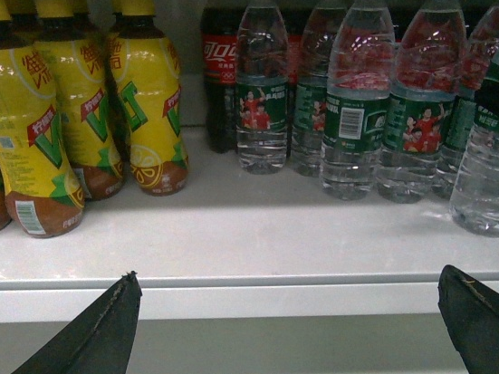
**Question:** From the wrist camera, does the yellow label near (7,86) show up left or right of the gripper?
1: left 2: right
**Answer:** 1: left

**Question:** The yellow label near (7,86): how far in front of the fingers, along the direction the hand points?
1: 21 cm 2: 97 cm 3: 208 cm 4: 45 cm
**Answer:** 1: 21 cm

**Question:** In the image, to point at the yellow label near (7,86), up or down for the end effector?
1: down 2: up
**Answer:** 2: up

